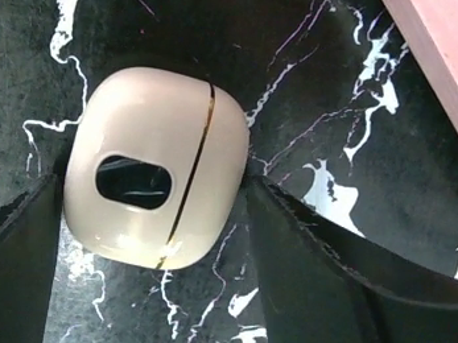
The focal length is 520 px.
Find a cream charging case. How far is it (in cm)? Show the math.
Location: (156, 168)
Edge pixels: (129, 263), (181, 75)
Apparent size = √((181 − 129)² + (263 − 75)²) = 195 px
Real size ≈ 5.1 cm
Depth = focal length × real size ÷ apparent size = 520 × 5.1 ÷ 195 = 13.6 cm
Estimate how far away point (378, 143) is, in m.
0.155
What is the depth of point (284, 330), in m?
0.105
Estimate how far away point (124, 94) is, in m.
0.129
